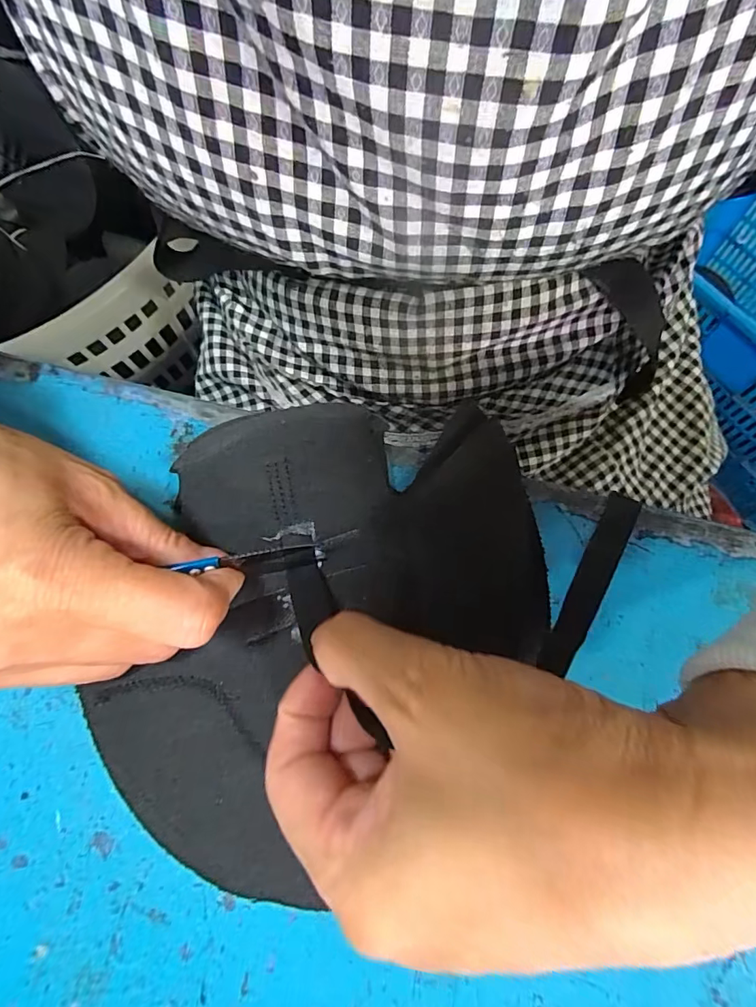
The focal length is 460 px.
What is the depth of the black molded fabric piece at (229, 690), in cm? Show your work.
Edge pixels: (312, 407), (312, 911)
Real size: about 19.8 cm
Apparent size = 911 - 407 = 504 px
Depth = focal length * real size / apparent size = 460 * 19.8 / 504 = 18.1 cm
